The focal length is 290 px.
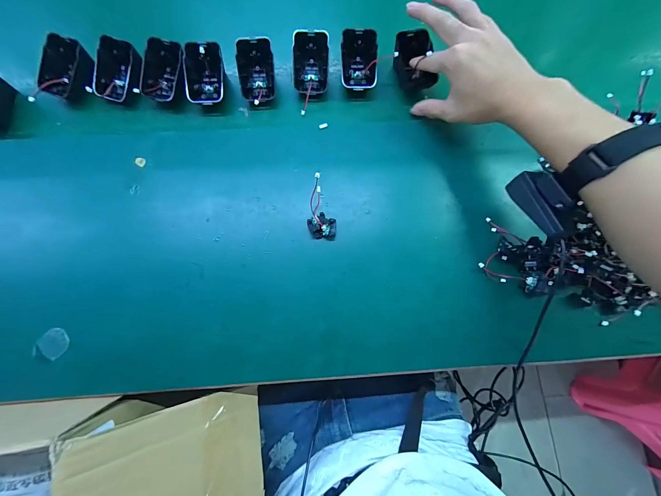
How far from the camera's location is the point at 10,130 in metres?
0.36

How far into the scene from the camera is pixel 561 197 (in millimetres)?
258

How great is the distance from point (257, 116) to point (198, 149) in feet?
0.28

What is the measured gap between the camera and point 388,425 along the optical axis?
38.5 centimetres

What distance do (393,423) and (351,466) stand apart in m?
0.08

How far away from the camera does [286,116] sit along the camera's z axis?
14.44 inches

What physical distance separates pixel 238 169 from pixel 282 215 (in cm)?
8.0

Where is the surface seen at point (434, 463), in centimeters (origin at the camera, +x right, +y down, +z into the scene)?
(12.7, 26.4, 34.9)

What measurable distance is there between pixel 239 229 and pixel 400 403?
1.057ft

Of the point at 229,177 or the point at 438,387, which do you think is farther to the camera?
the point at 438,387

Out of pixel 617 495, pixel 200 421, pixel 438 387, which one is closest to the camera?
pixel 200 421

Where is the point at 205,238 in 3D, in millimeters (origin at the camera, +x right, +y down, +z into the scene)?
(-144, -11, 330)

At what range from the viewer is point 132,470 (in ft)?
0.83

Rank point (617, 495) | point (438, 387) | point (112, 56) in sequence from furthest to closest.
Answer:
1. point (617, 495)
2. point (438, 387)
3. point (112, 56)

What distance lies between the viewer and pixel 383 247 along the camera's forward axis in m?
0.33

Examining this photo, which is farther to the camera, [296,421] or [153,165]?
[296,421]

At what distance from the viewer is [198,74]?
0.36m

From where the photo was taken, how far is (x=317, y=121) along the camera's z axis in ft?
1.19

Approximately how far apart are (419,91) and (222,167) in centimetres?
27.2

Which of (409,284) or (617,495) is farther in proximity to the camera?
(617,495)

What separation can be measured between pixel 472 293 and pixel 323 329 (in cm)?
17.3

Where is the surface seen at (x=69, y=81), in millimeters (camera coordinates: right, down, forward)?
(-322, -205, 352)

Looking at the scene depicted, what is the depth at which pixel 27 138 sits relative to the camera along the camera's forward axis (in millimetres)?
368
